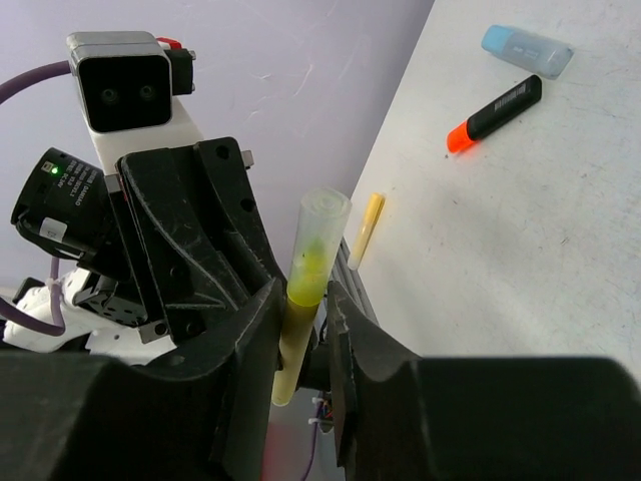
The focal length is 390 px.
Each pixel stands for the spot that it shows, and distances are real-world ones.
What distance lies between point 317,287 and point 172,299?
107 millimetres

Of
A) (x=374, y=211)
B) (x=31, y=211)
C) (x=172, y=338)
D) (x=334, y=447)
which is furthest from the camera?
(x=374, y=211)

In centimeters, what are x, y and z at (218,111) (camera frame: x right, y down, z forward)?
(-17.1, -22.5, 65.4)

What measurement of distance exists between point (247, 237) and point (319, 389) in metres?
0.38

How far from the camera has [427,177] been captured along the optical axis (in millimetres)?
465

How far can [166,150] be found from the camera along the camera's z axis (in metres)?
0.19

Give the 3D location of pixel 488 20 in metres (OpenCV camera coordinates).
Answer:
(0.183, -0.247, 0.425)

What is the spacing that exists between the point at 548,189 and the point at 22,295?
541mm

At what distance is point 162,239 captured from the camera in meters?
0.20

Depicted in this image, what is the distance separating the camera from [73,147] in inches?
25.03

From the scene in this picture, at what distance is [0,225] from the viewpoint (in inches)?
26.64

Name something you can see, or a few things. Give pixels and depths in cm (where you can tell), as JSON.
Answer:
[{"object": "clear cap", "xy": [323, 222]}, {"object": "thin yellow pen", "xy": [367, 231], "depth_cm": 58.1}, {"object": "pale blue cap", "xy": [496, 39], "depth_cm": 36.9}]

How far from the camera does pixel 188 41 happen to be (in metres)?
0.60

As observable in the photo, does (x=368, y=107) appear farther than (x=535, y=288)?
Yes

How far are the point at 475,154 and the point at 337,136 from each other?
0.35m

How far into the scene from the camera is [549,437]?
31mm

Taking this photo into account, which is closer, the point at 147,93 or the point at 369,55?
the point at 147,93

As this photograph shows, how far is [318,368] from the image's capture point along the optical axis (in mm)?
490
